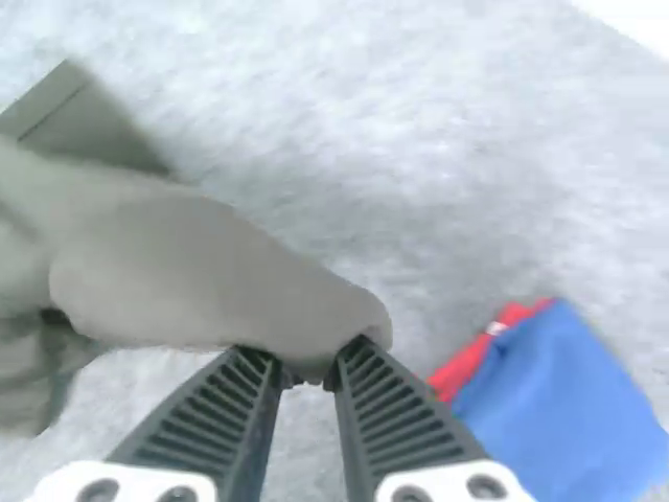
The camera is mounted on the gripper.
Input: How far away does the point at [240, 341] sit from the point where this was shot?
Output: 0.122 m
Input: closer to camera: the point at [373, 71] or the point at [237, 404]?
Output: The point at [237, 404]
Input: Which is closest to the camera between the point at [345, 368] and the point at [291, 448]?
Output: The point at [345, 368]
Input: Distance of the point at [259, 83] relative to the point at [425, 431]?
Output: 0.276 m
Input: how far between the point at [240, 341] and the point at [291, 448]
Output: 0.204 m
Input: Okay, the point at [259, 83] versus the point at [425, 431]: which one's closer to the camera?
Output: The point at [425, 431]
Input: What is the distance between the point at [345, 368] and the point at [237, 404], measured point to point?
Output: 0.027 m
